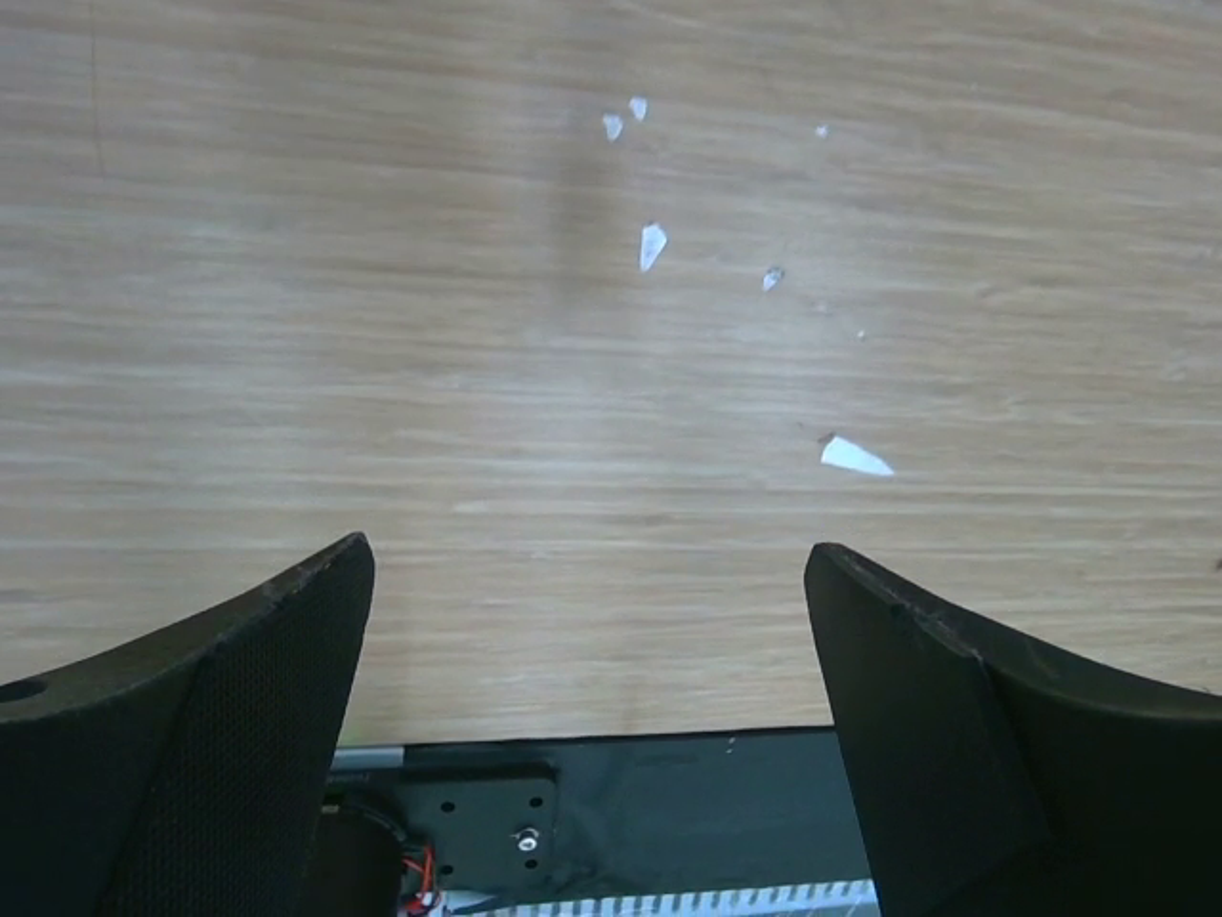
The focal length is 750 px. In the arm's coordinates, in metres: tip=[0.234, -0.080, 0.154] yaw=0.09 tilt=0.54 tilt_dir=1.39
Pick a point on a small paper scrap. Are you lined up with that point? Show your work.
Small paper scrap: pixel (842, 453)
Going straight down, the gripper lands at: (538, 381)
Gap right in the picture ~ 0.125 m
Gap up in the picture ~ -0.036 m
Picture right, in the arm's axes = (cos(yaw), sin(yaw)) = (cos(0.09), sin(0.09)) = (0.996, 0.090)
Picture up, in the arm's axes = (-sin(yaw), cos(yaw)) = (-0.090, 0.996)
Move = gap right * picture right + gap up * picture up = 0.125 * (0.996, 0.090) + (-0.036) * (-0.090, 0.996) = (0.128, -0.025) m
Goal = tip + move = (0.234, -0.080) + (0.128, -0.025) = (0.362, -0.105) m
Distance to move = sqrt(0.128**2 + (-0.025)**2) = 0.130 m
Lined up (within 0.02 m)? 0.130 >= 0.02, so no
